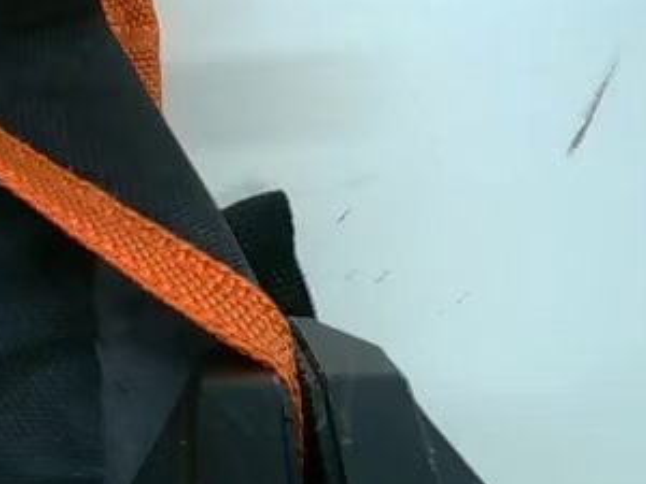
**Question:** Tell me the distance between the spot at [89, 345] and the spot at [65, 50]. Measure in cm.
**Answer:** I'd say 4.6 centimeters.

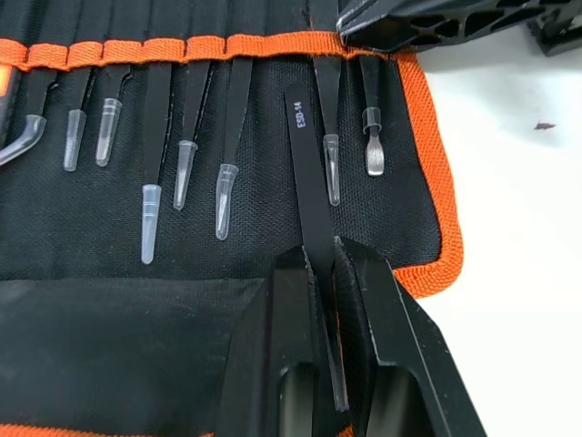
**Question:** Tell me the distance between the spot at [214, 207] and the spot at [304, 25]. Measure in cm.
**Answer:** I'd say 7.8 centimeters.

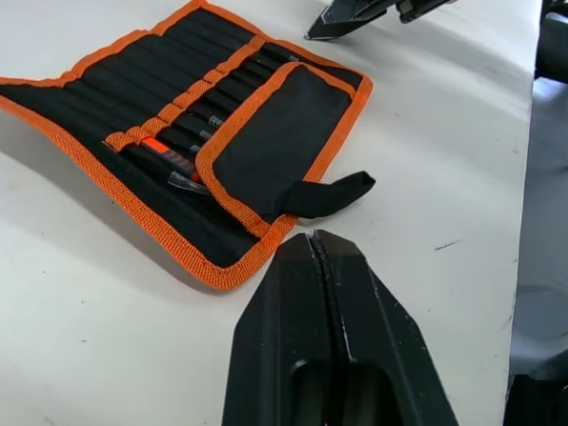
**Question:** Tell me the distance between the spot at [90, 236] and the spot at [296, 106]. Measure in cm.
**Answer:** I'd say 13.9 centimeters.

